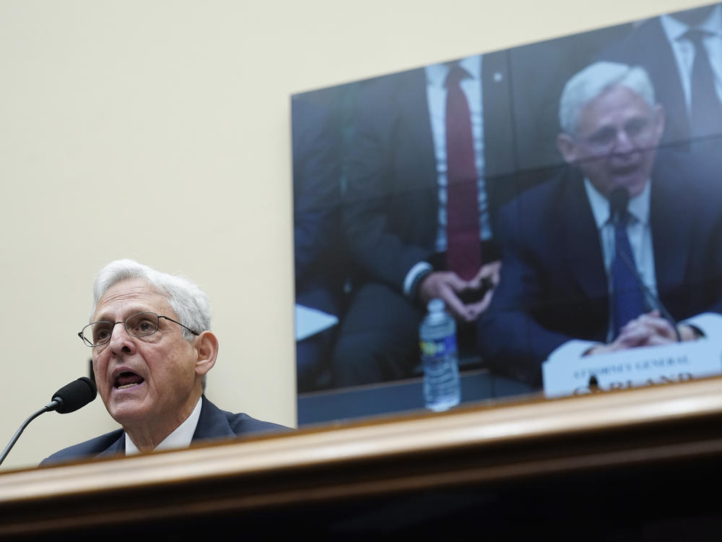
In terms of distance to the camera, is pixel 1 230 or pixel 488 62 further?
pixel 1 230

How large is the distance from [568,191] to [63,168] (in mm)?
2137

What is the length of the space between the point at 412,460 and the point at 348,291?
2.78m

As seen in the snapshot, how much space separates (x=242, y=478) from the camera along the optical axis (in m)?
0.57

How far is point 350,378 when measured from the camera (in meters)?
3.21

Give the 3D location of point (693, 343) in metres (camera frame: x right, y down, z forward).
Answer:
(1.00, 0.22, 2.81)

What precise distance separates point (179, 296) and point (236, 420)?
481 millimetres

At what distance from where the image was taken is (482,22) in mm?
3447

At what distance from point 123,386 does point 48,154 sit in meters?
1.89

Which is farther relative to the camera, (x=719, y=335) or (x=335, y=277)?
(x=335, y=277)

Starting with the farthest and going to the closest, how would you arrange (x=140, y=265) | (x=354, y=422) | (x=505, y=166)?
(x=505, y=166) → (x=140, y=265) → (x=354, y=422)

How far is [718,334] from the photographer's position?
279 centimetres

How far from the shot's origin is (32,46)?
425 cm

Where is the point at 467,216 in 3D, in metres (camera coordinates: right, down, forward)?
(0.37, -0.19, 3.21)

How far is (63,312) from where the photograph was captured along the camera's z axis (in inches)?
148

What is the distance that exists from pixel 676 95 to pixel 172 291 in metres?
1.73

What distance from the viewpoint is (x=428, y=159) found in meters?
3.34

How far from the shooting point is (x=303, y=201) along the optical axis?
11.4 ft

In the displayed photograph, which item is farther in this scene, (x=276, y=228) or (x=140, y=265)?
(x=276, y=228)

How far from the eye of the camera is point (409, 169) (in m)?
3.36

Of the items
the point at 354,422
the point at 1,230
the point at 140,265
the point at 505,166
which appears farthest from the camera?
the point at 1,230

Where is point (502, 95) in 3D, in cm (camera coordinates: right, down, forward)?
(50, -62, 329)

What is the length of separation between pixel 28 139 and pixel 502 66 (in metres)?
2.12
